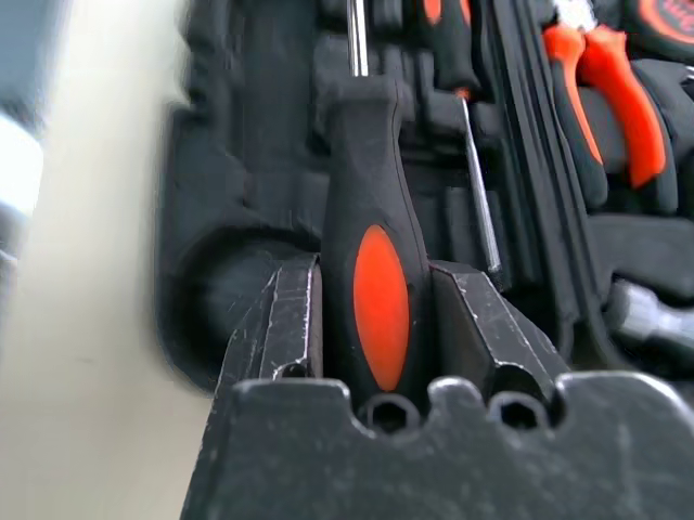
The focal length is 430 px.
the black-and-orange screwdriver @ (374,271) distance from viewpoint ... 8.2 cm
further back: the surface at (608,54) or the surface at (528,289) ... The surface at (608,54)
sensor-to-surface at (433,275) distance ... 8.5 cm
the surface at (198,134) depth estimate ... 16.0 cm
